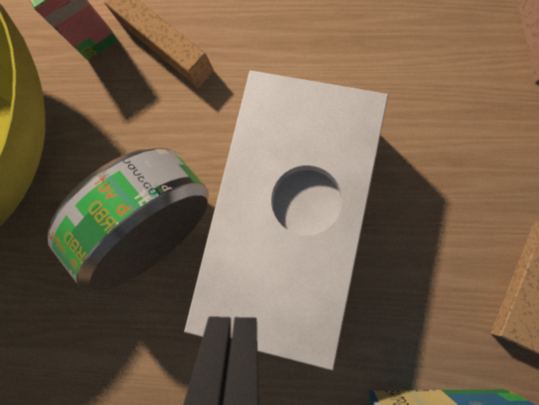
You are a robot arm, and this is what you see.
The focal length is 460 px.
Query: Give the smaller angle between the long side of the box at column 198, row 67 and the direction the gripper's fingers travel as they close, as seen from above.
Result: 40 degrees
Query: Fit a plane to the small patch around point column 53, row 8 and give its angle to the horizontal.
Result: 90 degrees
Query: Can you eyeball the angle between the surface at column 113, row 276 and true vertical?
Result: 0 degrees
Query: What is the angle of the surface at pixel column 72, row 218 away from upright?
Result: 74 degrees
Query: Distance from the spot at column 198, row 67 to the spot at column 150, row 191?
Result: 10.9 cm
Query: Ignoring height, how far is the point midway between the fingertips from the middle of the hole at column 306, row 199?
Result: 5.9 cm
